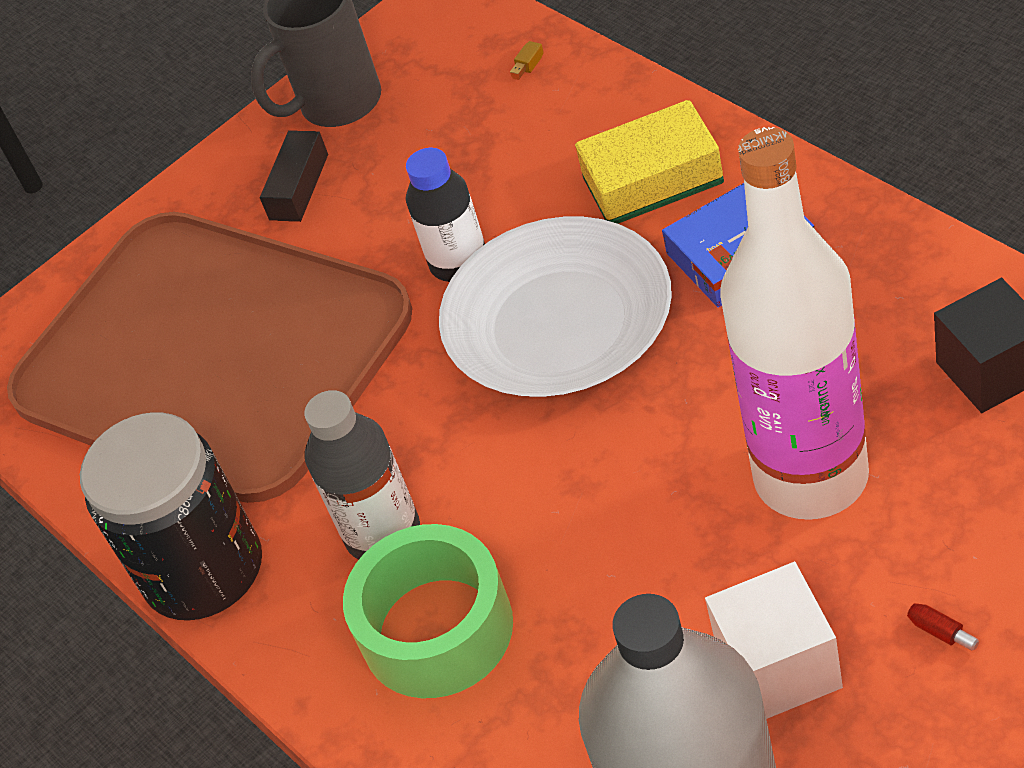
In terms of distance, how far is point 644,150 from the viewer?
142.8 centimetres

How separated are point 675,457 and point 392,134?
416 millimetres

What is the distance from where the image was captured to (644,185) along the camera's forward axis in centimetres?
141.9

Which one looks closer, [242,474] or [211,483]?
[211,483]

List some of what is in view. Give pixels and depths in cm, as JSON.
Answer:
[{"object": "cube", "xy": [983, 344], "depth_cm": 123.5}, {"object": "bottle", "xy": [441, 213], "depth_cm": 138.1}]

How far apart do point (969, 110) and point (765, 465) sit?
1.456m

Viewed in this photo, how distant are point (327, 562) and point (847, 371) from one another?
0.381 meters

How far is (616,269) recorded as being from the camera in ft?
4.590

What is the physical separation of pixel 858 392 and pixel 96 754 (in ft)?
4.216

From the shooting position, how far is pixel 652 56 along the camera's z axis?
272.8cm

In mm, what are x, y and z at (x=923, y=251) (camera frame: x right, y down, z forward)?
(293, -94, 1363)

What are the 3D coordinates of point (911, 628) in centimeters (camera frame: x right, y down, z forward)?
(24.5, 15.0, 117.7)

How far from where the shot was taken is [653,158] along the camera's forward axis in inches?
55.96

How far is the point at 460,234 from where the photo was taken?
140.2 cm

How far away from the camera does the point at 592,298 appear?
1.393 m

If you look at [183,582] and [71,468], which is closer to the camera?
[183,582]

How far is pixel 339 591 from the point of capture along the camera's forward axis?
50.42 inches

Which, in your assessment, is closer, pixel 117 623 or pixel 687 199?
pixel 687 199
